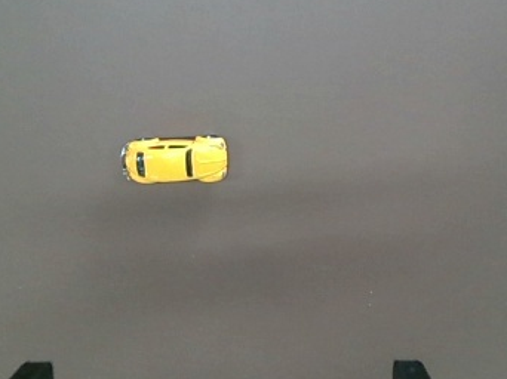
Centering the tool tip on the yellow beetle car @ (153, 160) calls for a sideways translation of 0.100 meters to the left.
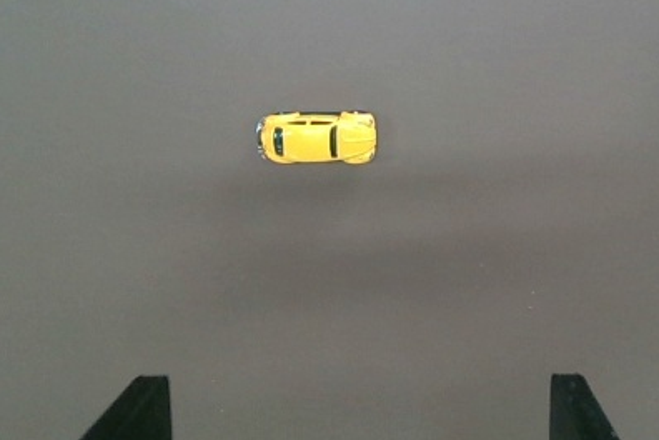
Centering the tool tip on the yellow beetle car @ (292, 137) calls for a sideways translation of 0.090 meters to the left.
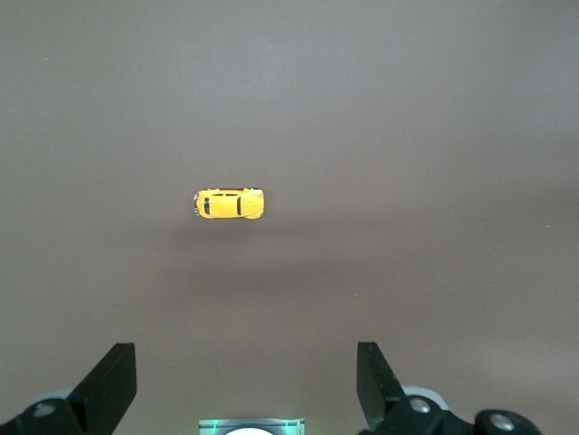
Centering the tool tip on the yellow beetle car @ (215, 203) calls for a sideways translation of 0.076 meters to the left.
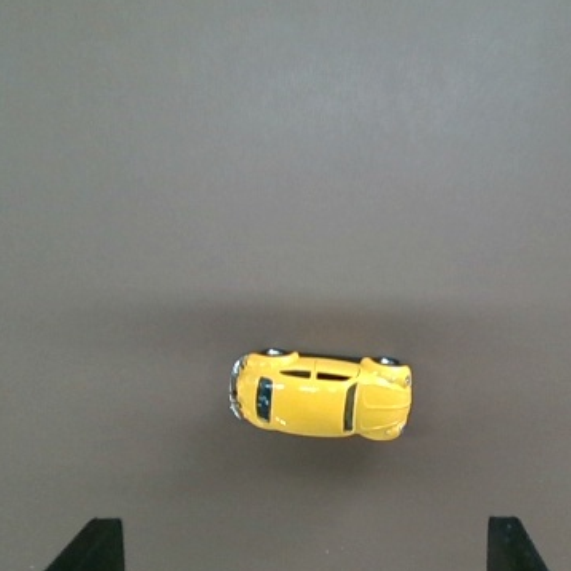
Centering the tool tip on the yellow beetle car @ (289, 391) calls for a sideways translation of 0.023 meters to the left.
